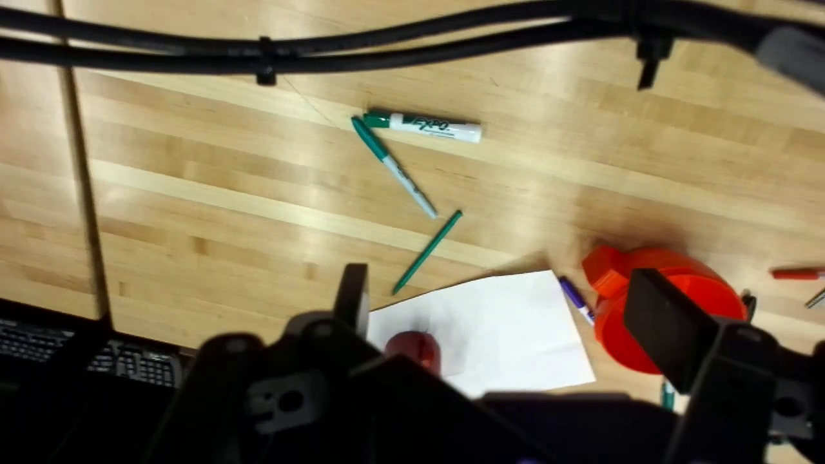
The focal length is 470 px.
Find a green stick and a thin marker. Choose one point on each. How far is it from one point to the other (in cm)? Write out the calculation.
Green stick: pixel (456, 214), depth ~ 53.4 cm
Thin marker: pixel (374, 144), depth ~ 49.2 cm
Offset in the image plane ~ 11.5 cm
Depth offset = 53.4 - 49.2 = 4.2 cm
Total distance = sqrt(offset in the image plane**2 + depth offset**2) = sqrt(11.5**2 + 4.2**2) = 12.2 cm
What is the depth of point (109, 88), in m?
0.498
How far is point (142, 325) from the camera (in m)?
0.681
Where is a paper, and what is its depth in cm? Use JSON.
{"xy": [497, 319], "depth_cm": 61.2}
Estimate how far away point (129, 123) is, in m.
0.517
